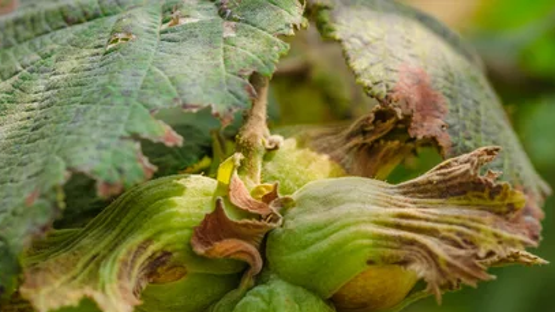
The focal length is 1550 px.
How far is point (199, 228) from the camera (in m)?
0.20
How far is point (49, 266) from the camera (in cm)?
19.6
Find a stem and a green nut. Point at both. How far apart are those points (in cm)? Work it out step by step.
Stem: at (254, 134), depth: about 21.8 cm
Green nut: at (402, 236), depth: about 20.1 cm
Gap across the image: about 2.4 cm
Depth gap = 21.8 - 20.1 = 1.7 cm
Total distance = sqrt(gap across the image^2 + depth gap^2) = sqrt(2.4^2 + 1.7^2) = 2.9 cm
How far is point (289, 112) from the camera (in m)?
0.29
